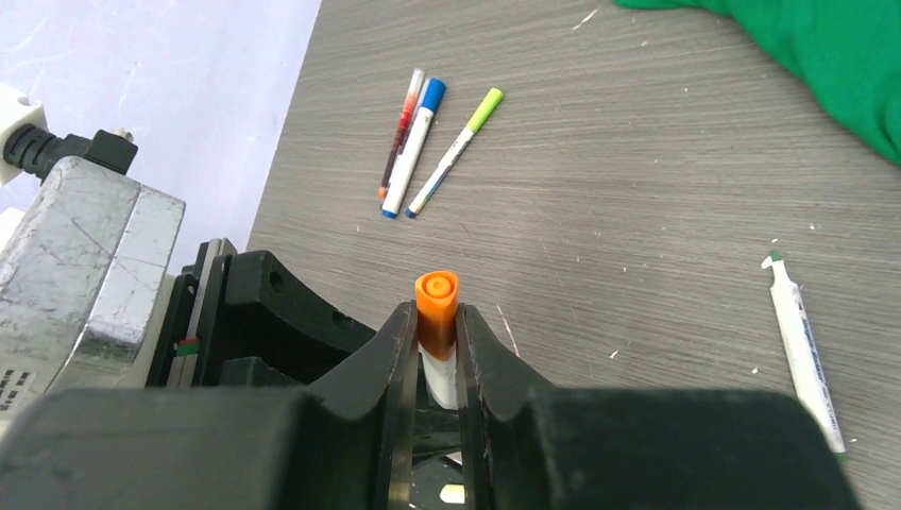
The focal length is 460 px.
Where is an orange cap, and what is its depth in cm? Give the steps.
Position in the image: (436, 284)
Opposite edges: (419, 315), (455, 315)
Apparent span = 455 - 419 = 36 px
Actual span: about 1.0 cm
Depth = focal length * actual span / apparent span = 460 * 1.0 / 36 = 12.8 cm
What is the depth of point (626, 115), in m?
0.336
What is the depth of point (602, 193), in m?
0.333
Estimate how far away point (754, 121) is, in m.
0.283
